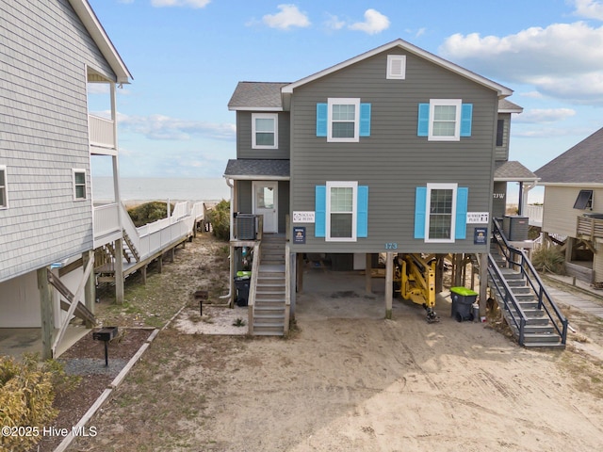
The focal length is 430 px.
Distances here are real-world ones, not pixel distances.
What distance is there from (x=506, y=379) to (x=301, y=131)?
864 cm

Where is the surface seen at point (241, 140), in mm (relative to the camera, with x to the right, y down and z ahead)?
(-2316, -3301, 16594)

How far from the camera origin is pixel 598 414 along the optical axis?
8.52 meters

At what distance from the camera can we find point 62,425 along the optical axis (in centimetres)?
765

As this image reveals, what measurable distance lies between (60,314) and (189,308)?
396 cm

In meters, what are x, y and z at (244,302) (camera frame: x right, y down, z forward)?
(-2.03, 2.73, 15.25)

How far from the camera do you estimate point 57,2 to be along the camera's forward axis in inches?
418

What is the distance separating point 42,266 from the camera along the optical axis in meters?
9.85

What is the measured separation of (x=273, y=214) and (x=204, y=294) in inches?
172

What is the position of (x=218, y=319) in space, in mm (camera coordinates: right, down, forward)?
(-2685, 3019, 13805)

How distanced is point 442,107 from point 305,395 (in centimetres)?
930

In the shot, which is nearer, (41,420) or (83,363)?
(41,420)

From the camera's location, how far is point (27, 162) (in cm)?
934

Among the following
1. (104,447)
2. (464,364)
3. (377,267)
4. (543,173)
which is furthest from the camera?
(543,173)

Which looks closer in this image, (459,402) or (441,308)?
(459,402)

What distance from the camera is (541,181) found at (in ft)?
79.7

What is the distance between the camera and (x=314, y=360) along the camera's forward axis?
10.9m

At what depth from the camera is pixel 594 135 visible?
2464 centimetres

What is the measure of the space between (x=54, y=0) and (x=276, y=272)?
955 centimetres

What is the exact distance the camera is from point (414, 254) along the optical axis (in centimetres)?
1597

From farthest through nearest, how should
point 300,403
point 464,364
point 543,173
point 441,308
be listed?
point 543,173 > point 441,308 > point 464,364 > point 300,403

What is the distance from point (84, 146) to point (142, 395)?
23.4ft

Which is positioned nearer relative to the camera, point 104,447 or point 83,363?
point 104,447
